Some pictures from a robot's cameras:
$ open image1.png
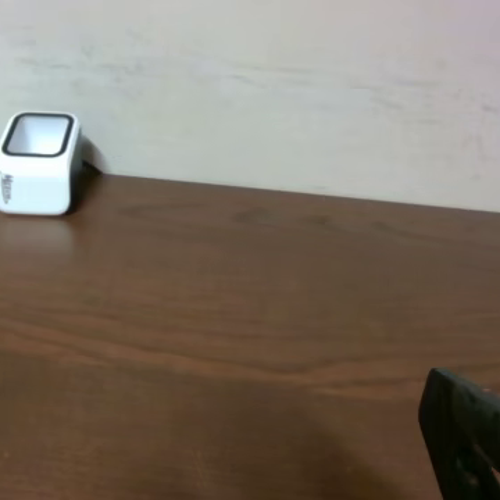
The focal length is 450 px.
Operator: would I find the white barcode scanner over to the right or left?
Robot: left
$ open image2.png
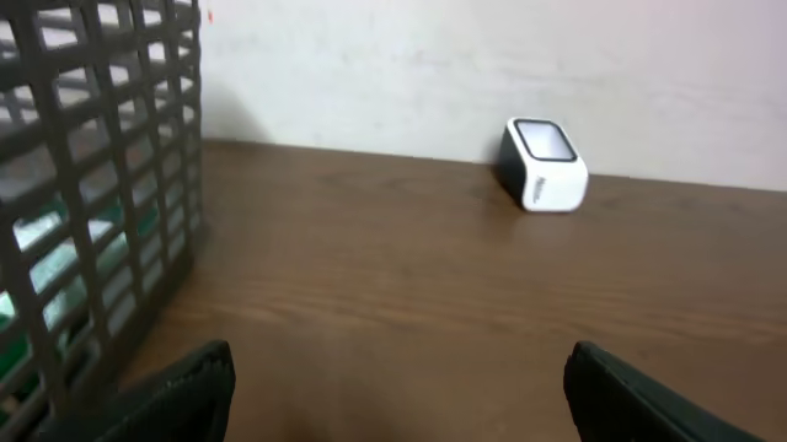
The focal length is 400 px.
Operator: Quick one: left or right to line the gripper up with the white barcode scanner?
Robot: right
